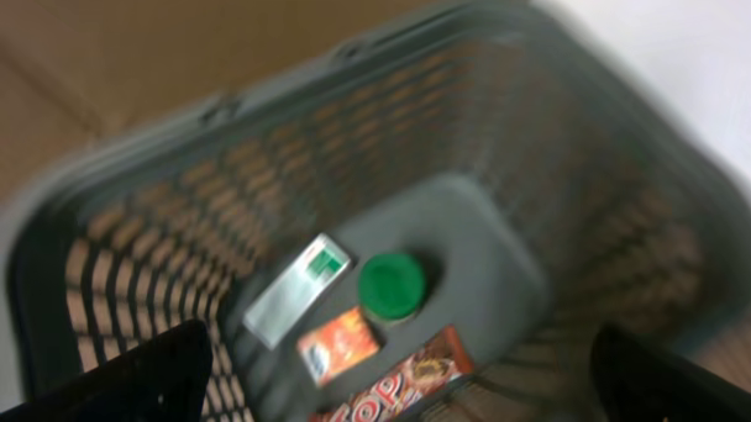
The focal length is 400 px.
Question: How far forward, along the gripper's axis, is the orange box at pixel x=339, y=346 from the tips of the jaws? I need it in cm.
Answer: 25.1

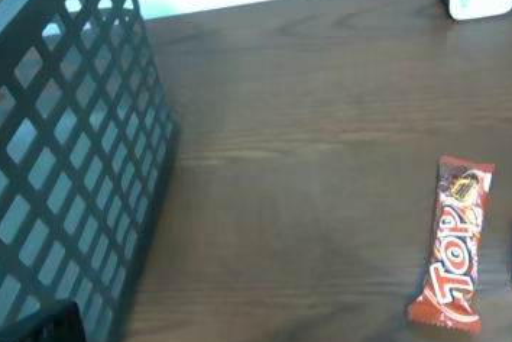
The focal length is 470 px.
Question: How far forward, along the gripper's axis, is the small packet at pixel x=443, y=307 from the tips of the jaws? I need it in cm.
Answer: 20.5

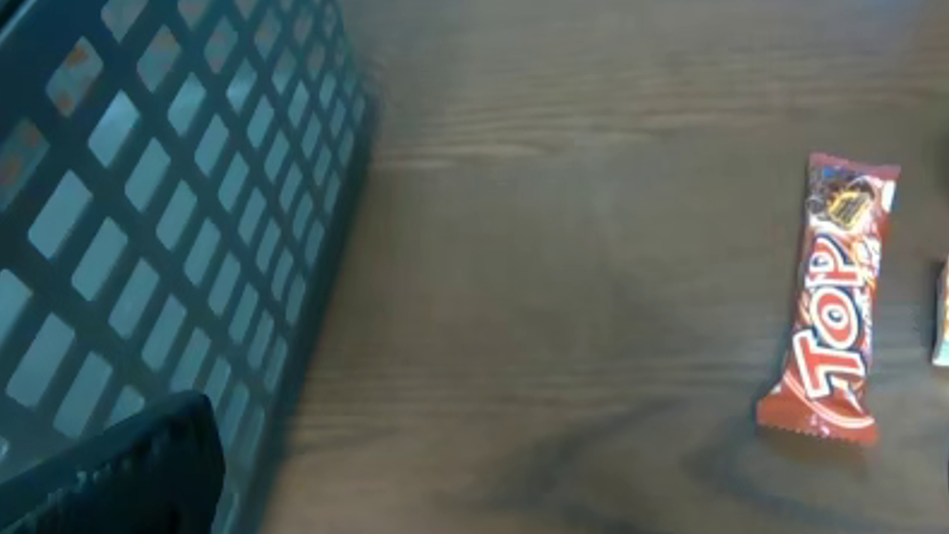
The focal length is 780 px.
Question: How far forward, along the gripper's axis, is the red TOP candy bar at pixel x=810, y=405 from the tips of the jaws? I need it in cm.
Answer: 20.5

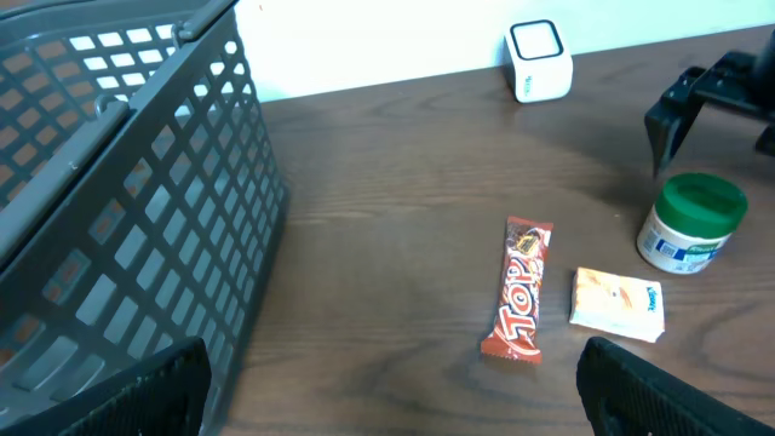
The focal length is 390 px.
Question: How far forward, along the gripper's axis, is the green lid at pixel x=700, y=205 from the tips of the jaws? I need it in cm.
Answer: 25.0

